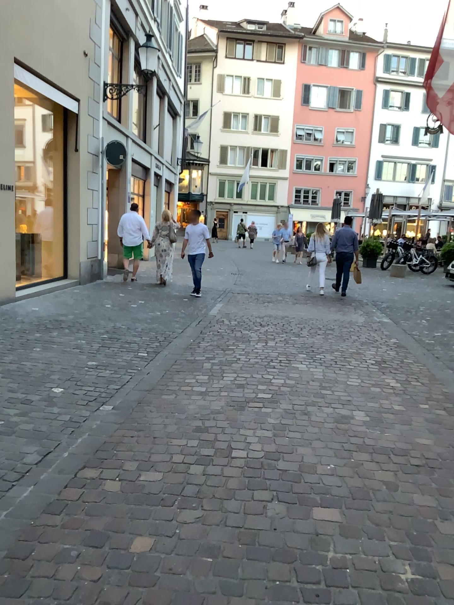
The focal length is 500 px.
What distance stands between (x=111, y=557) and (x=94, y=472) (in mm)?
748

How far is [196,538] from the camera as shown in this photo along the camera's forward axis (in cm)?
213

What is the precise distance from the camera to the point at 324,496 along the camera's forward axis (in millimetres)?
2500

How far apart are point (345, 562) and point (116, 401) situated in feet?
7.32

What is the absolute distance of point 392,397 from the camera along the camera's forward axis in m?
4.11

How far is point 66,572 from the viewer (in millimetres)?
1899

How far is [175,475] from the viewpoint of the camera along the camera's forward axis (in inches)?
105

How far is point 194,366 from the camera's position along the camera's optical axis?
15.5ft

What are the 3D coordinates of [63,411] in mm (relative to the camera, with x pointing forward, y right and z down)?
(3539, -1139, 810)

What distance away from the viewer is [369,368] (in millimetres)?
4875

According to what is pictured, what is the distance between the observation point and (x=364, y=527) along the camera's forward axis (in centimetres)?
225

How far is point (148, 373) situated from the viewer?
177 inches

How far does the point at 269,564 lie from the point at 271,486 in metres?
0.60

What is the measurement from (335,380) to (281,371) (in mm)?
504

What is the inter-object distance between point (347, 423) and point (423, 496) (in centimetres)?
97

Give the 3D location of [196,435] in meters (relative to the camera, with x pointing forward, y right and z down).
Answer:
(3.21, -0.19, 0.88)

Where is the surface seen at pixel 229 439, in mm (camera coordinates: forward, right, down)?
(3139, 20, 896)
